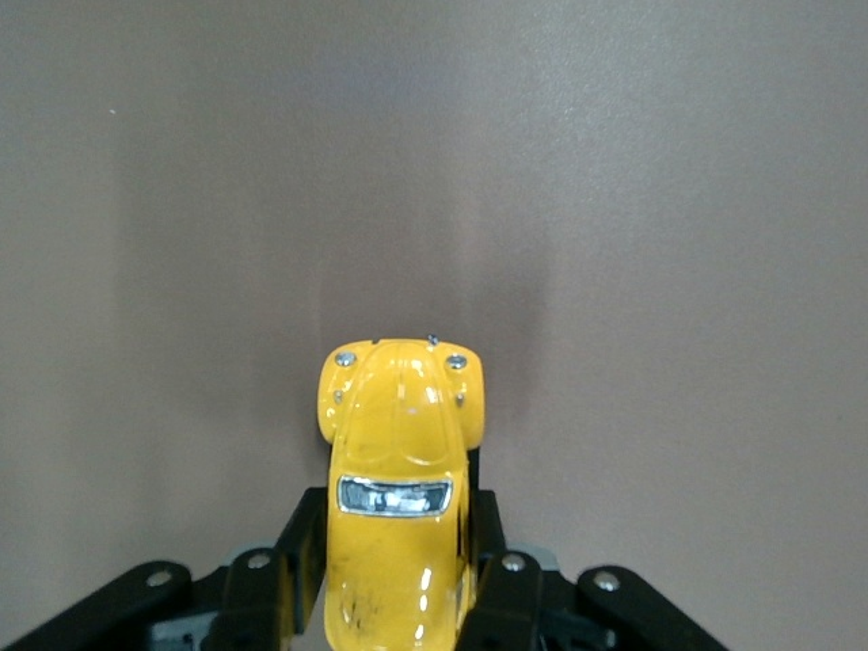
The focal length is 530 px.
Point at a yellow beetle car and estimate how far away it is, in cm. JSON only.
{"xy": [402, 400], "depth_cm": 13.5}
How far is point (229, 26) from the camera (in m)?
0.168
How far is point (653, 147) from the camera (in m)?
0.168
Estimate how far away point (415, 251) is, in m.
0.172
